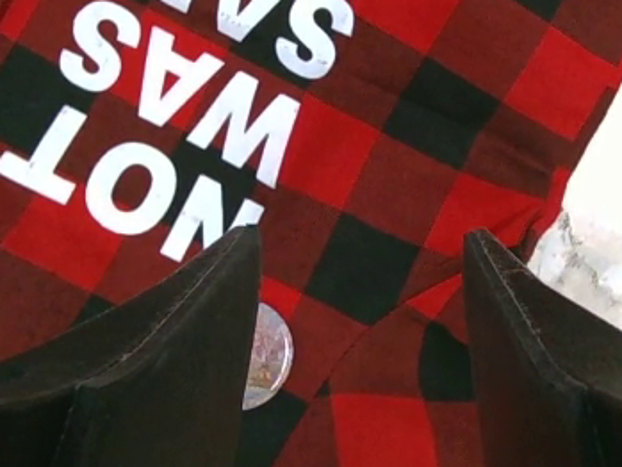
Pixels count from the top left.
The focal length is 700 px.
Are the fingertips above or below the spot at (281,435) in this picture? above
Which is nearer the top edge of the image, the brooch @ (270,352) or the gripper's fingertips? the gripper's fingertips
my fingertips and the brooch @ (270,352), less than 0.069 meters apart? no
